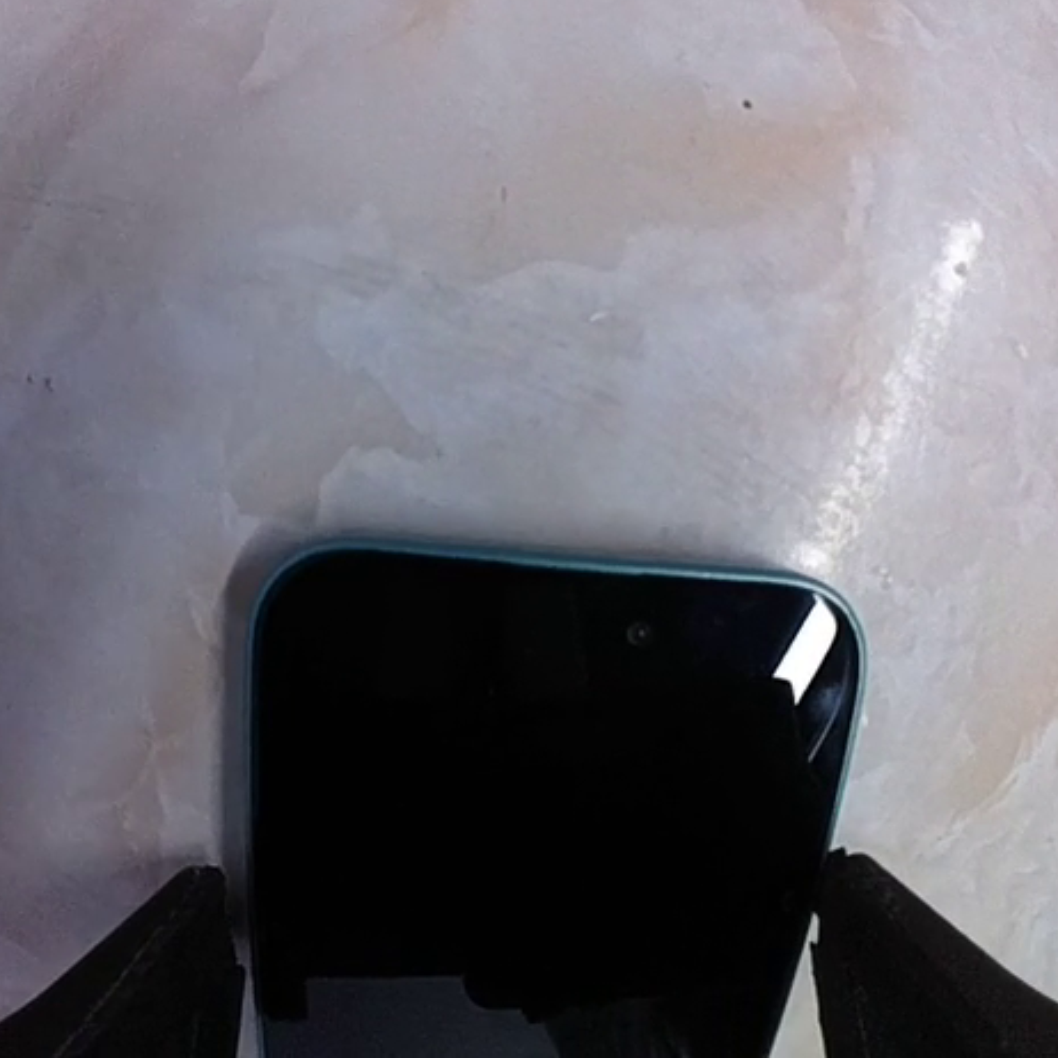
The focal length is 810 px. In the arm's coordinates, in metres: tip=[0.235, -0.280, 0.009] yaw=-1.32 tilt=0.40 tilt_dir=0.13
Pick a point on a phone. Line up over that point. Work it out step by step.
Phone: pixel (548, 777)
Spot straight below the gripper: (522, 905)
Offset right in the image ~ 0.004 m
Offset up in the image ~ 0.019 m
Image right, in the arm's axes = (cos(yaw), sin(yaw)) = (cos(-1.32), sin(-1.32)) = (0.248, -0.969)
Image up, in the arm's axes = (-sin(yaw), cos(yaw)) = (0.969, 0.248)
Move = offset right * image right + offset up * image up = 0.004 * (0.248, -0.969) + 0.019 * (0.969, 0.248) = (0.019, 0.001) m
Goal = tip + move = (0.235, -0.280) + (0.019, 0.001) = (0.254, -0.279) m
Length of the move = sqrt(0.019**2 + 0.001**2) = 0.019 m
Lined up already (within 0.02 m)? 0.019 < 0.02, so yes
